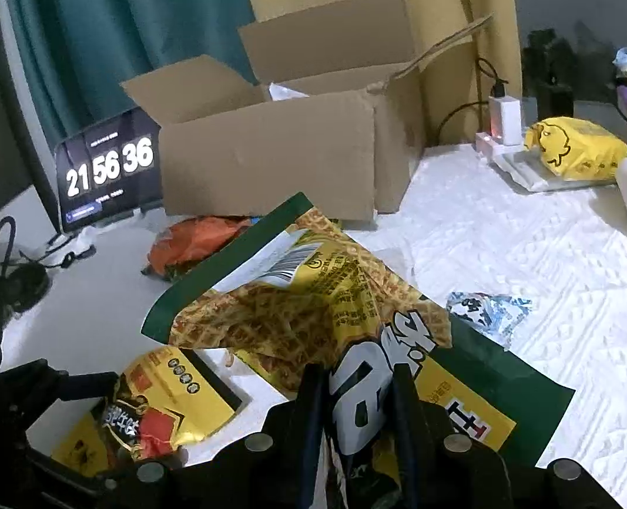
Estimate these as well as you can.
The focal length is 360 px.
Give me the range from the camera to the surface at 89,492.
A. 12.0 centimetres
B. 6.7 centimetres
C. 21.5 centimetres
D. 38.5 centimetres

A

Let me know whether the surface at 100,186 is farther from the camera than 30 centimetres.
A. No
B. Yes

B

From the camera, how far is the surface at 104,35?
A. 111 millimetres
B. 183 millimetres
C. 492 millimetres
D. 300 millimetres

C

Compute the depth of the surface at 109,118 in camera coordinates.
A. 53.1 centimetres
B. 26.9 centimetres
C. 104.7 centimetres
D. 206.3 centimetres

A

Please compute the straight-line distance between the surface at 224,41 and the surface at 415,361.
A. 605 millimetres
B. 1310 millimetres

A

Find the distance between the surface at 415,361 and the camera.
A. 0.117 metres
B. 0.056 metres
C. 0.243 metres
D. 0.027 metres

A

